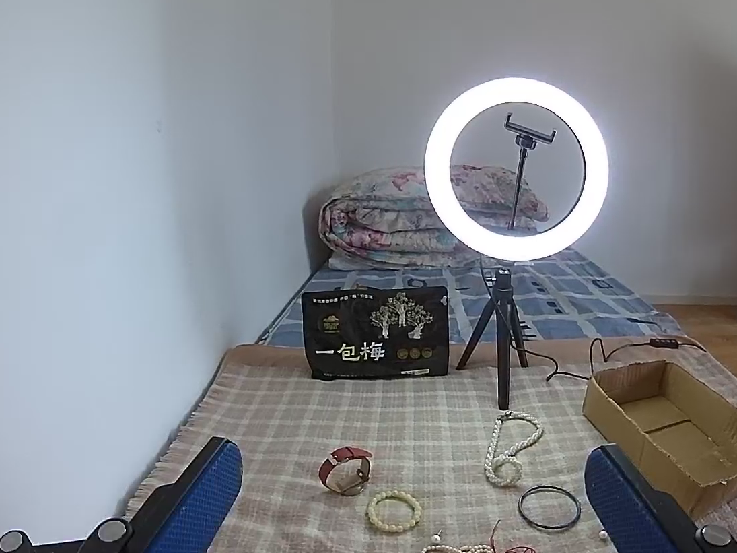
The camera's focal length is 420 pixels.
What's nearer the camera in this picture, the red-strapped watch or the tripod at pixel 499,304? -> red-strapped watch
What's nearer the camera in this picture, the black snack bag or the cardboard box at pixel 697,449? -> cardboard box
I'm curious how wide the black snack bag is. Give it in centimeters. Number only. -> 14.5
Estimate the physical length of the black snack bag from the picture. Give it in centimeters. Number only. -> 23.2
